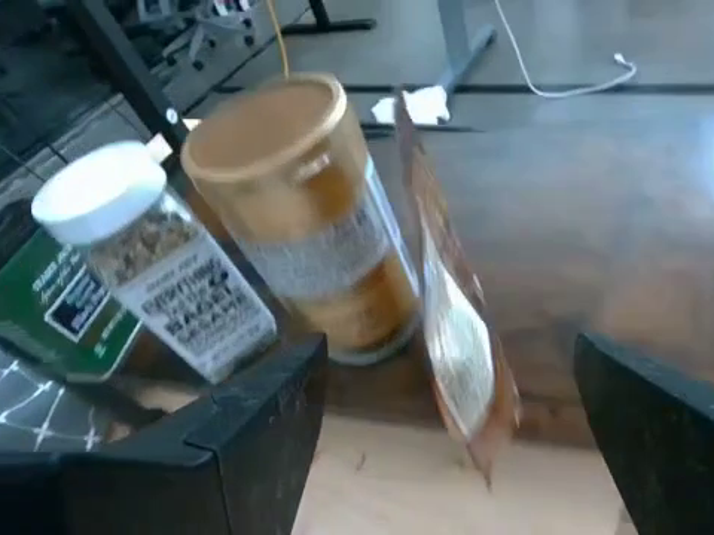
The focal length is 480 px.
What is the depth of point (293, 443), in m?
0.08
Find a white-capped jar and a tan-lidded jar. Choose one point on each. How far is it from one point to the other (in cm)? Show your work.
White-capped jar: at (148, 260), depth ≈ 18.1 cm
Tan-lidded jar: at (314, 223), depth ≈ 16.0 cm
Difference across the image ≈ 6.8 cm
Depth difference = 18.1 - 16.0 = 2.1 cm
Distance = √(difference across the image² + depth difference²) = √(6.8² + 2.1²) = 7.1 cm
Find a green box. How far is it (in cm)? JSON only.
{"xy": [34, 297], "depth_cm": 22.3}
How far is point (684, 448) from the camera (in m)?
0.07
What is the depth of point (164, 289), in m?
0.19
